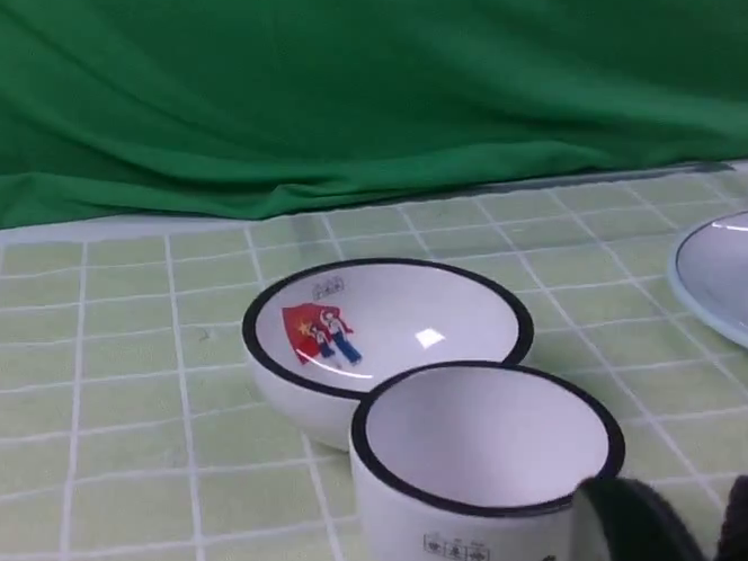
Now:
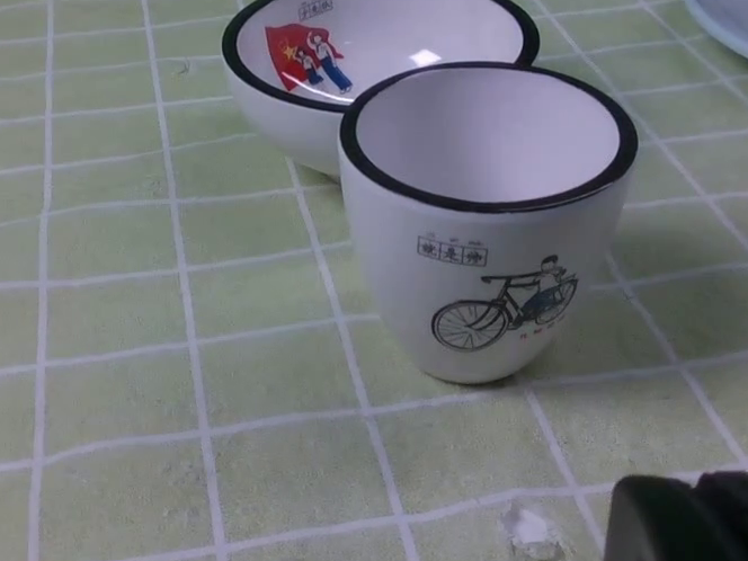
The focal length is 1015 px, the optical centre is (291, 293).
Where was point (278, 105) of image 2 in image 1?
[294, 389]
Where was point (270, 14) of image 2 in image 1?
[286, 296]
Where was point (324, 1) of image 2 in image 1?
[337, 283]
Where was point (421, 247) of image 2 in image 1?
[427, 544]
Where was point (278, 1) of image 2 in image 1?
[294, 285]
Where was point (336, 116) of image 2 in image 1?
[348, 405]
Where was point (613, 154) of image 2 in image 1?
[602, 461]
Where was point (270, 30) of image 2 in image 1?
[287, 310]
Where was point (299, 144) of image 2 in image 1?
[312, 424]
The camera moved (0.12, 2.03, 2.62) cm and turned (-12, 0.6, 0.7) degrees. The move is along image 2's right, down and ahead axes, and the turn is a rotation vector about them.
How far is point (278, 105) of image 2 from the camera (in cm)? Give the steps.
In image 1: (294, 389)
Lens distortion: small
With the camera's turn undone = (294, 389) rotated by (12, -0.6, -0.7) degrees = (283, 176)
Parallax in y = 176 - 105 = 71 px
Pixels from centre = 176 - 293 = -117 px
Depth = (focal length * move down - pixels from centre * move ahead) / parallax = (1015 * 2.03 - (-117) * 2.62) / 71 = (2060.45 - (-306.54)) / 71 = 2366.99 / 71 = 33.3 cm
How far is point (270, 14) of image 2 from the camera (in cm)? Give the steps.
In image 1: (286, 296)
Lens distortion: small
With the camera's turn undone = (286, 296) rotated by (12, -0.6, -0.7) degrees = (274, 81)
Parallax in y = 81 - 14 = 67 px
Pixels from centre = 81 - 293 = -212 px
Depth = (focal length * move down - pixels from centre * move ahead) / parallax = (1015 * 2.03 - (-212) * 2.62) / 67 = (2060.45 - (-555.44)) / 67 = 2615.89 / 67 = 39.0 cm
